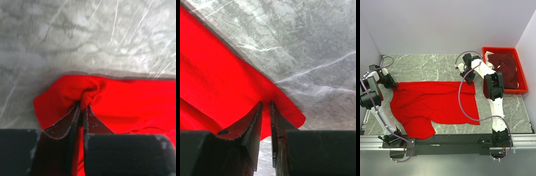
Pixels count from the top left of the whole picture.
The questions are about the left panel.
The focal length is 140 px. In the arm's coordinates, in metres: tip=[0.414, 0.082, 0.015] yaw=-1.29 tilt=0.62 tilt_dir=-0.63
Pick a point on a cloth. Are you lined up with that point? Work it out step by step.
Cloth: at (126, 102)
Going straight down, the gripper lands at: (81, 103)
Offset right in the image ≈ 0.066 m
Offset up in the image ≈ -0.020 m
Image right, in the arm's axes = (cos(yaw), sin(yaw)) = (cos(-1.29), sin(-1.29)) = (0.277, -0.961)
Image up, in the arm's axes = (-sin(yaw), cos(yaw)) = (0.961, 0.277)
Move = offset right * image right + offset up * image up = 0.066 * (0.277, -0.961) + (-0.020) * (0.961, 0.277) = (-0.001, -0.069) m
New position = tip + move = (0.414, 0.082) + (-0.001, -0.069) = (0.413, 0.013) m
Distance to move = sqrt((-0.001)^2 + (-0.069)^2) = 0.069 m
Lined up (within 0.02 m)? 0.069 >= 0.02, so no
